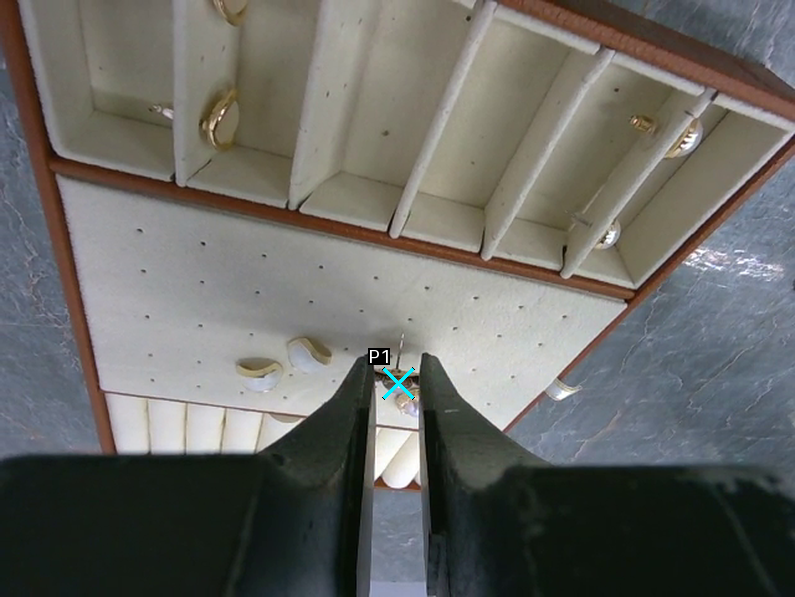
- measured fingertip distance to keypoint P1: 1.2 centimeters
